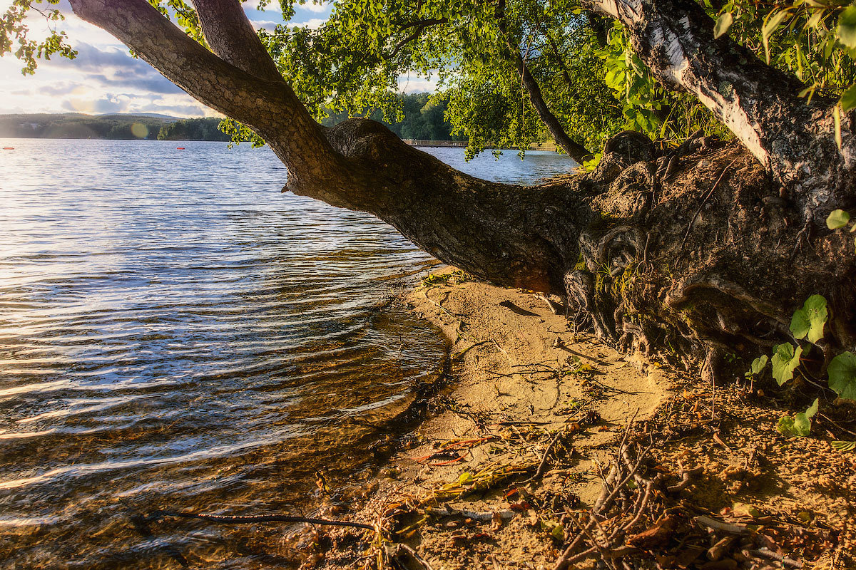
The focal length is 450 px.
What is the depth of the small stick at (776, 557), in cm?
202.9
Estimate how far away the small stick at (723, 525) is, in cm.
222.9
